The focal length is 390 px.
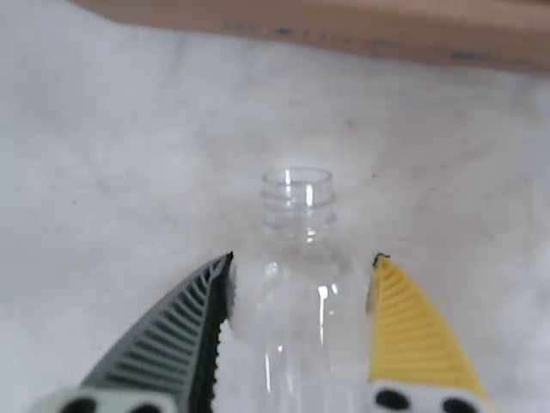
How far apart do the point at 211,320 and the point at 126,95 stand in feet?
0.27

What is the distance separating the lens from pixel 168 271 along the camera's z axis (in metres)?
0.15

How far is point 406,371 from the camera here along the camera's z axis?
0.278ft

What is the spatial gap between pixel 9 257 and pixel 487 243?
17.7cm

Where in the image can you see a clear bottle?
(296, 259)

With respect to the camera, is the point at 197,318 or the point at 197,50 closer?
the point at 197,318

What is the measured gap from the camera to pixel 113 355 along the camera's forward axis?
0.283 ft

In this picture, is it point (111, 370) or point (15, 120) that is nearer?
point (111, 370)

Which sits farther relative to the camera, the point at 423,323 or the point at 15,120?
the point at 15,120

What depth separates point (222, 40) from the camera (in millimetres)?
130

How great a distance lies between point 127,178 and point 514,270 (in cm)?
14.5

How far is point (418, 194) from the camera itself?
0.14 meters

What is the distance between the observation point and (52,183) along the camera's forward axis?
0.14 meters

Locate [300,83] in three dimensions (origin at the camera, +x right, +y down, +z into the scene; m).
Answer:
(0.008, -0.041, 0.132)

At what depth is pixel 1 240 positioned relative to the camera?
0.470ft

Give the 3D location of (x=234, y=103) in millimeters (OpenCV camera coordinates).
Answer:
(-15, -35, 134)

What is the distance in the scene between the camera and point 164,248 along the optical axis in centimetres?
14.5

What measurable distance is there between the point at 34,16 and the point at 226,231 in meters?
0.10
